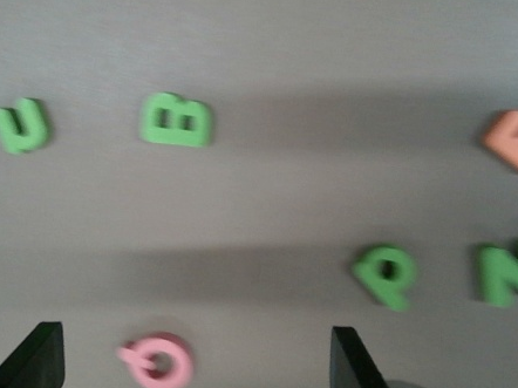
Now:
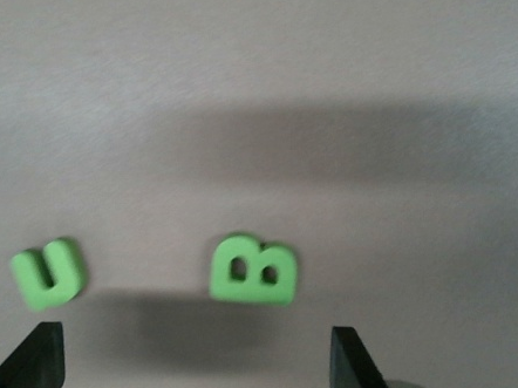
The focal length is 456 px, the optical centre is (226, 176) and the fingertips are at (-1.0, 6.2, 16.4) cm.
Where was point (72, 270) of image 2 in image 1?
[40, 125]
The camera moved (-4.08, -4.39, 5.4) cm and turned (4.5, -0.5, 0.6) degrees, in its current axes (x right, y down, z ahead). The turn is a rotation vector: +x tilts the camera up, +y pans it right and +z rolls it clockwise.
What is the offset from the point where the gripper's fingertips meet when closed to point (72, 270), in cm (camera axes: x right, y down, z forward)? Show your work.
In image 1: (40, 125)
Lens distortion: small
Without the rotation = (40, 125) rotated by (-4.5, 0.5, -0.6) degrees = (45, 163)
Disparity in y = 163 - 270 = -107 px
Pixels from centre = 163 - 176 = -13 px
Depth = (focal length · move down - pixels from centre · move ahead) / disparity = (456 · (-4.39) - (-13) · 5.4) / (-107) = (-2001.84 - (-70.2)) / (-107) = -1931.64 / (-107) = 18.1 cm
Right of the camera = (x - centre x) · depth / focal length = (72 - 226) · 18.1 / 456 = -6.1 cm
Down from the camera = (y - centre y) · depth / focal length = (270 - 176) · 18.1 / 456 = 3.7 cm
From the fingertips = (right, down, depth) - fingertips = (-6.1, 3.7, 18.1) - (-1.0, 6.2, 16.4) = (-5.1, -2.5, 1.7) cm
Would closing now pinch that exact spot? no
